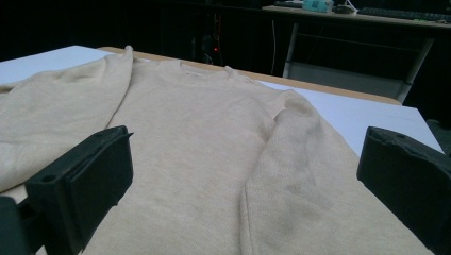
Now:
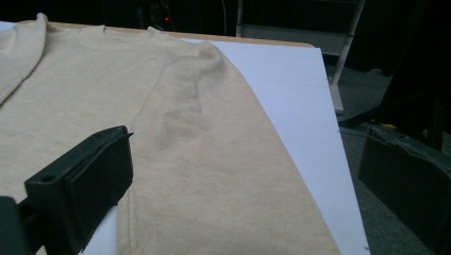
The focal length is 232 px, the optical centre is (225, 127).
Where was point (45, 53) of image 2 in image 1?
[130, 85]
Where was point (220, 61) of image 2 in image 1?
[318, 117]
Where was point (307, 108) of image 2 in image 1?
hidden
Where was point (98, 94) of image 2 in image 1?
[189, 139]
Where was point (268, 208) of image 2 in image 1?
out of view
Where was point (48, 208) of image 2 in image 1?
on the gripper
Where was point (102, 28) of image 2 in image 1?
[179, 62]
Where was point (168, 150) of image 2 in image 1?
[293, 236]
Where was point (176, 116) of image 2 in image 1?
[296, 190]
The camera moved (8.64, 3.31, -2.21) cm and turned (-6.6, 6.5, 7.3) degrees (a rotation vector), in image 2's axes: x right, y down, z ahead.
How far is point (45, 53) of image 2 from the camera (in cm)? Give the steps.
Match in image 1: (130, 85)
Lens distortion: small
With the camera's turn undone = (130, 85) rotated by (6.6, -6.5, -7.3) degrees = (88, 69)
Shift in x = 88 − 45 = 43 px
Pixels from centre = 88 − 225 = -137 px
Depth = (focal length × move right − pixels from centre × move ahead) / shift = (232 × 8.64 − (-137) × (-2.21)) / 43 = (2004.48 − 302.77) / 43 = 1701.71 / 43 = 39.6 cm
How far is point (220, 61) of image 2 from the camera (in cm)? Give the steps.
Match in image 1: (318, 117)
Lens distortion: small
With the camera's turn undone = (318, 117) rotated by (6.6, -6.5, -7.3) degrees = (286, 81)
Shift in x = 286 − 220 = 66 px
Pixels from centre = 286 − 225 = 61 px
Depth = (focal length × move right − pixels from centre × move ahead) / shift = (232 × 8.64 − 61 × (-2.21)) / 66 = (2004.48 − (-134.81)) / 66 = 2139.29 / 66 = 32.4 cm
